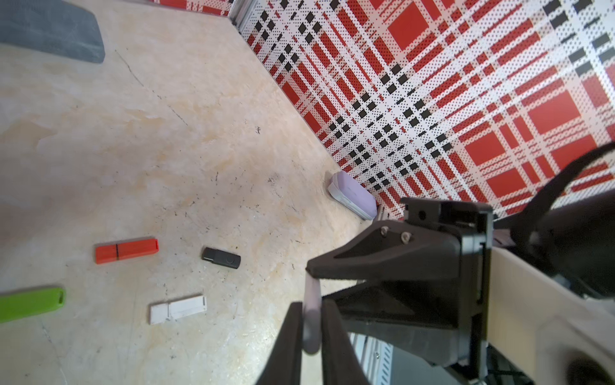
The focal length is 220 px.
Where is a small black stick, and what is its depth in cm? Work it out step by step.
Position in the image: (221, 258)
Endpoints: (201, 252), (240, 262)
Size in pixels = √((240 - 201)² + (262 - 252)²) = 40 px
True size ≈ 5.6 cm
Depth = focal length × true size / size in pixels = 220 × 5.6 / 40 = 30.8 cm
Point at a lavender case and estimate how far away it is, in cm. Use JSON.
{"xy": [353, 195], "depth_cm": 58.4}
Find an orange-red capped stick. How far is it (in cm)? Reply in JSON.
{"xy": [127, 250], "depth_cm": 24.6}
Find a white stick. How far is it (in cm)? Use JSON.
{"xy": [178, 308], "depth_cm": 25.8}
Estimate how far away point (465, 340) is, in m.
0.125
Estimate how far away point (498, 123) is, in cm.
55.1
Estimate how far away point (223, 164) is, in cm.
39.4
